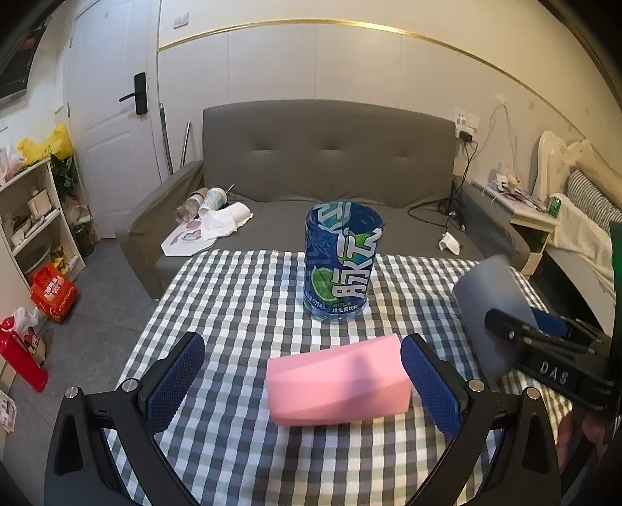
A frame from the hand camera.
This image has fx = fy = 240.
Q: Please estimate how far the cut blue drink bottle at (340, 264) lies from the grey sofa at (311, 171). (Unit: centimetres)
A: ~86.0 cm
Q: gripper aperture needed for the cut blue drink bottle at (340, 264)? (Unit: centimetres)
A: ~6.1 cm
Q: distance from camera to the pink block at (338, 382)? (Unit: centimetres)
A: ~14.0 cm
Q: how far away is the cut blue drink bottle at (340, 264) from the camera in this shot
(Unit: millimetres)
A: ~194 mm
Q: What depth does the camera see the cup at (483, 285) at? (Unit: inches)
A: ~6.8 in
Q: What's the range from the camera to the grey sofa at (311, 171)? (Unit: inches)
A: ~37.6 in
